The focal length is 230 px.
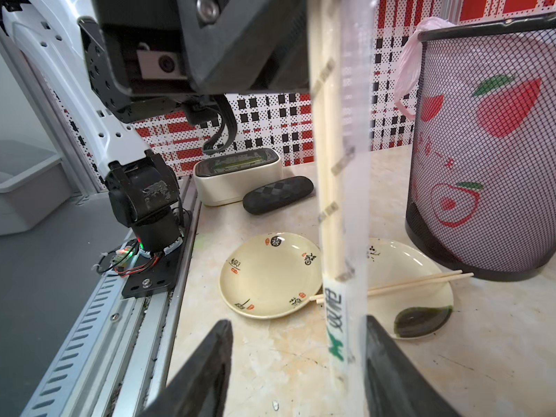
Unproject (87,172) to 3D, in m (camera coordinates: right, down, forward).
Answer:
(-0.492, -0.088, 0.638)

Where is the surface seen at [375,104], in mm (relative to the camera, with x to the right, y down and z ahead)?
(305, -303, 705)

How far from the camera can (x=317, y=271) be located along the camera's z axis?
0.34 meters

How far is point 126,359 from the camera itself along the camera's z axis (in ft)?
0.92

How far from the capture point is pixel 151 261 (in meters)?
0.39

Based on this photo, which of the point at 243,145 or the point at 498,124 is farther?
the point at 243,145

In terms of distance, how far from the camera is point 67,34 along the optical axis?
0.28 m

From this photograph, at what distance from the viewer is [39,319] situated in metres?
0.34

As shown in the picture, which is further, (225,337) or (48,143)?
(48,143)

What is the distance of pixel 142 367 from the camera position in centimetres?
26.7

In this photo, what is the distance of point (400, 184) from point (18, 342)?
2.244ft

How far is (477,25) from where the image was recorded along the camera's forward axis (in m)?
0.19

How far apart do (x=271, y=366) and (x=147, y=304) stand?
201mm

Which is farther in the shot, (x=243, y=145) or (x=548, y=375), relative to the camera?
(x=243, y=145)

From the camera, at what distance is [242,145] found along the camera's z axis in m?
0.69

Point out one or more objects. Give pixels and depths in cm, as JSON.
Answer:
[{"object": "cream plate", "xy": [401, 260], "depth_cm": 33.4}]

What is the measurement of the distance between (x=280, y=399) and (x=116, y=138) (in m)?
0.35

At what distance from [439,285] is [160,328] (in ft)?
1.18
